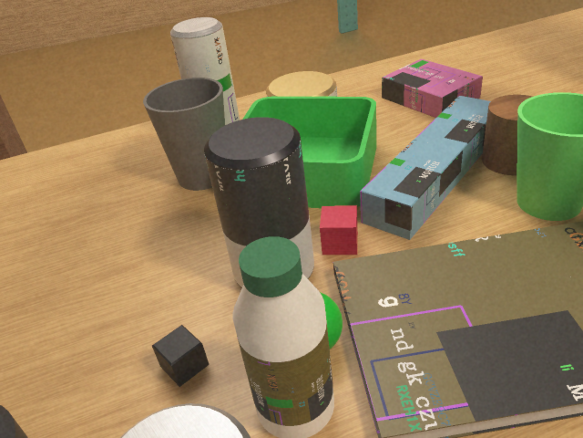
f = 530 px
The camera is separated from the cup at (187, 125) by nineteen inches.
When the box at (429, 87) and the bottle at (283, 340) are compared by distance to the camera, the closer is the bottle.
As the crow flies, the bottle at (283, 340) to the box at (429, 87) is seventeen inches.
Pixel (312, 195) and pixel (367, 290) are five inches apart.
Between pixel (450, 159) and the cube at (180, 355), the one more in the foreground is the cube at (180, 355).
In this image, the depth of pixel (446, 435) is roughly twelve inches.
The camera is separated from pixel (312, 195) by nineteen inches.
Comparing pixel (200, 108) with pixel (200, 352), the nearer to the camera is pixel (200, 352).
